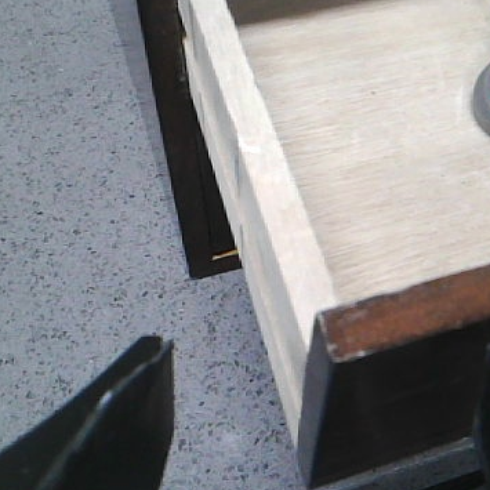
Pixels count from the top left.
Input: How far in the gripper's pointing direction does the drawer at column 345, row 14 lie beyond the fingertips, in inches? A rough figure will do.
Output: 7 inches.
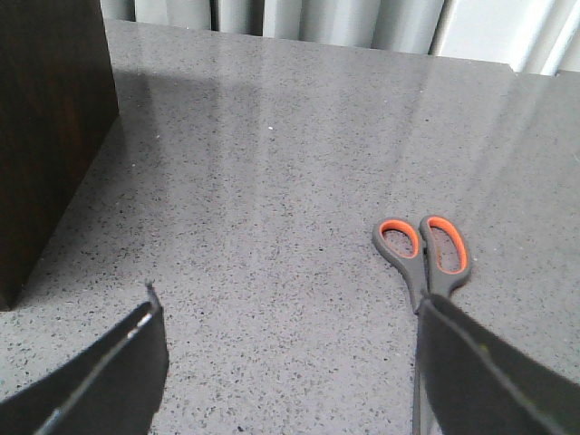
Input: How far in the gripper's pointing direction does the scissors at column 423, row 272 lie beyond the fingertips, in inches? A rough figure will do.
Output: 8 inches.
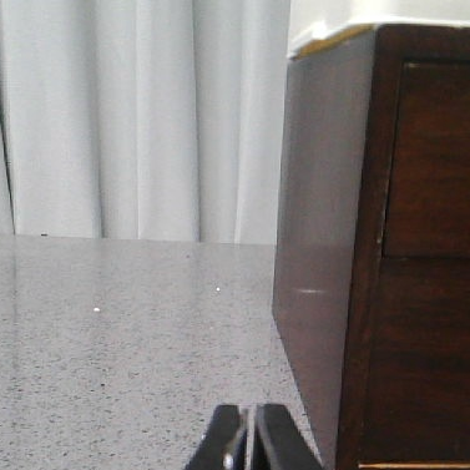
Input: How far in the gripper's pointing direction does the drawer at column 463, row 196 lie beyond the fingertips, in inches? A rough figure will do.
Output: 6 inches.
